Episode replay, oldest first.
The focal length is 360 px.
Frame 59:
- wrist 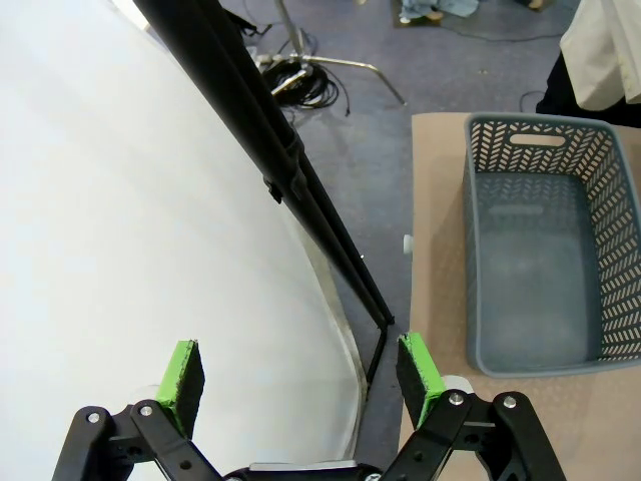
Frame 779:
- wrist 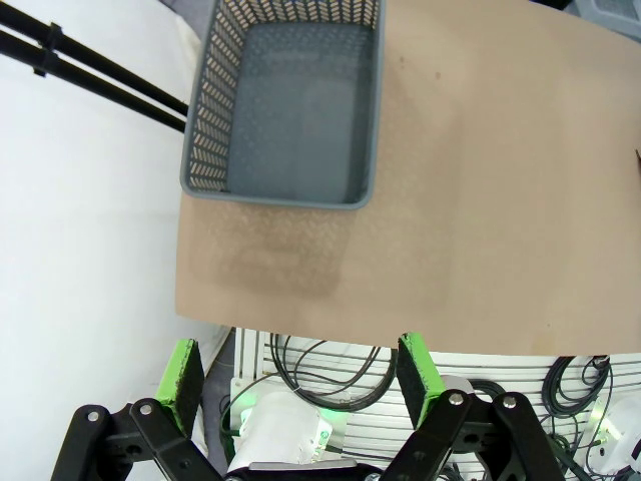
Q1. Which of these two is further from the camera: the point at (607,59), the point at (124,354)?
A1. the point at (124,354)

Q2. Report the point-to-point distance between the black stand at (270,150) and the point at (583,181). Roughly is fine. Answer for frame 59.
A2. 477 millimetres

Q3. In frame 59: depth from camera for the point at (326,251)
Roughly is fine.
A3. 444 millimetres

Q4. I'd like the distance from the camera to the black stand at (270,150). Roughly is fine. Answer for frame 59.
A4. 262 millimetres

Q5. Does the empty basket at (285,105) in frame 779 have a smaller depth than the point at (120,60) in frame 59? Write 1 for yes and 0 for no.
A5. 1

